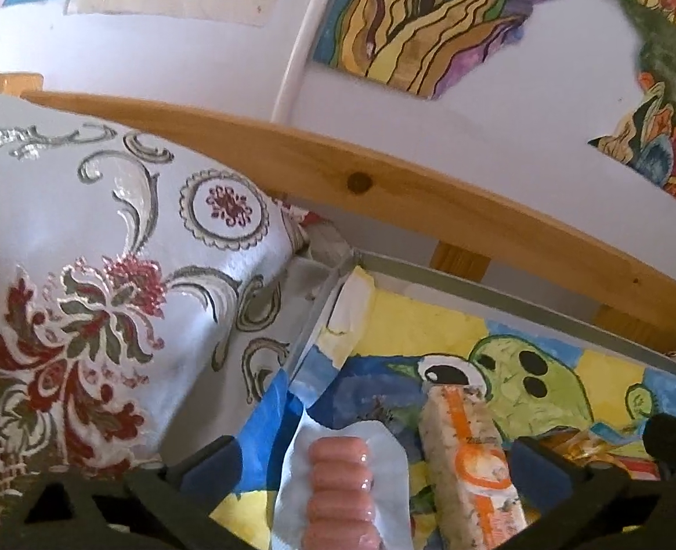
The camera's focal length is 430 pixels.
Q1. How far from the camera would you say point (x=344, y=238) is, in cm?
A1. 36.7 centimetres.

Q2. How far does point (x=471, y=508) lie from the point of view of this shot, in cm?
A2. 17.2 centimetres.

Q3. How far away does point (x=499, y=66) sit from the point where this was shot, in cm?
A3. 36.5 centimetres.

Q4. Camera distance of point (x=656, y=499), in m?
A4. 0.062 metres.

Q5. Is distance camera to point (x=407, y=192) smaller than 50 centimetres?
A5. Yep.

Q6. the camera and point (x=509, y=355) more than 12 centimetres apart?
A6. Yep.

